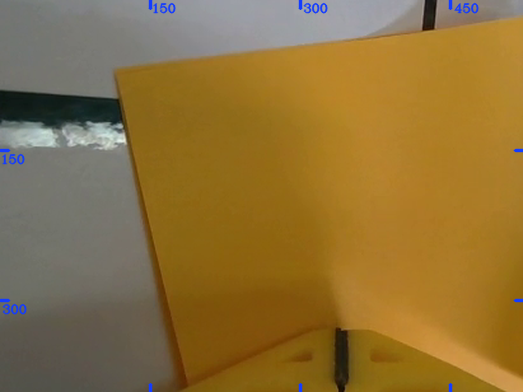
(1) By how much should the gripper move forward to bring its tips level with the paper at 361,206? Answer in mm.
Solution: 12 mm
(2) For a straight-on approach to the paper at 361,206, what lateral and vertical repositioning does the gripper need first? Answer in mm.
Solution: right by 4 mm / up by 25 mm
